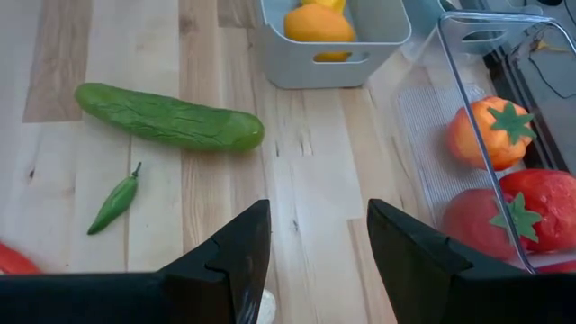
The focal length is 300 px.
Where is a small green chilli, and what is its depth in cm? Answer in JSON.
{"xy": [119, 201], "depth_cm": 24.5}
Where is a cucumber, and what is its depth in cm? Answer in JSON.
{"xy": [165, 120], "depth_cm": 24.9}
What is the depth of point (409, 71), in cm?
37.1
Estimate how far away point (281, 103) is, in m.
0.32
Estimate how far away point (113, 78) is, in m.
0.29
